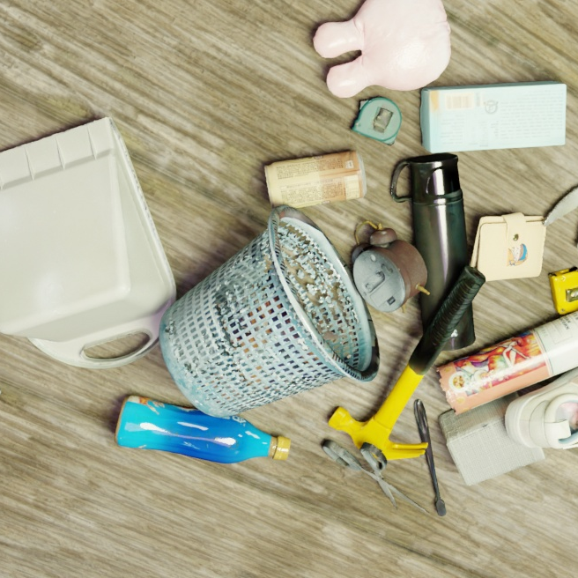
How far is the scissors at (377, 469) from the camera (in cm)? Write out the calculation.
Opposite edges: (330, 439), (426, 513)
Actual span across the view ≈ 16.4 cm
Span in pixels = sqrt((426 - 330)^2 + (513 - 439)^2) = 121 px
Focal length ≈ 810 px
Depth = focal length * actual span / span in pixels = 810 * 16.4 / 121 = 109.8 cm
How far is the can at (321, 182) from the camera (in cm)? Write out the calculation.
Opposite edges: (266, 187), (365, 171)
Actual span across the view ≈ 12.0 cm
Span in pixels = sqrt((365 - 266)^2 + (187 - 171)^2) = 100 px
Depth = focal length * actual span / span in pixels = 810 * 12.0 / 100 = 97.2 cm
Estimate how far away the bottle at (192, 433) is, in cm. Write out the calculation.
Opposite edges: (117, 419), (289, 448)
Actual span across the view ≈ 22.4 cm
Span in pixels = sqrt((289 - 117)^2 + (448 - 419)^2) = 174 px
Depth = focal length * actual span / span in pixels = 810 * 22.4 / 174 = 104.3 cm
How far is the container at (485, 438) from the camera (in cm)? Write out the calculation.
Opposite edges: (463, 480), (543, 450)
Actual span across the view ≈ 11.5 cm
Span in pixels = sqrt((543 - 463)^2 + (480 - 450)^2) = 85 px
Depth = focal length * actual span / span in pixels = 810 * 11.5 / 85 = 109.6 cm
